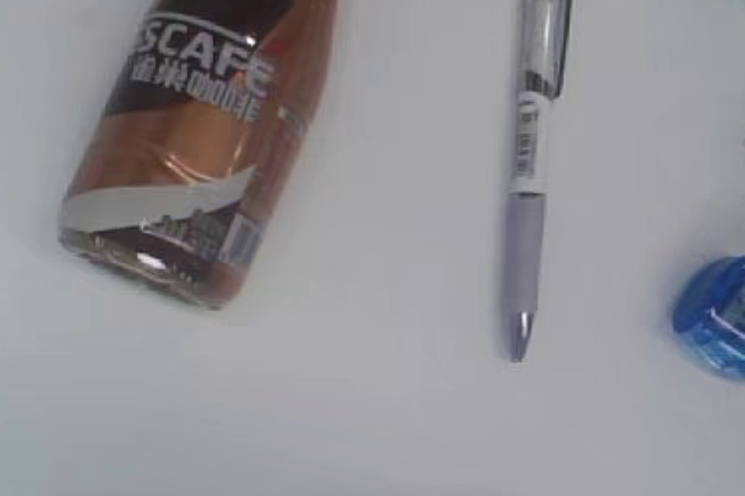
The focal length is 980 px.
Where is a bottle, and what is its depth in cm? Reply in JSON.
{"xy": [208, 114], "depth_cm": 26.4}
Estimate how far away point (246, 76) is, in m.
0.267
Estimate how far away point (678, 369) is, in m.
0.336
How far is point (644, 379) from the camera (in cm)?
33.5
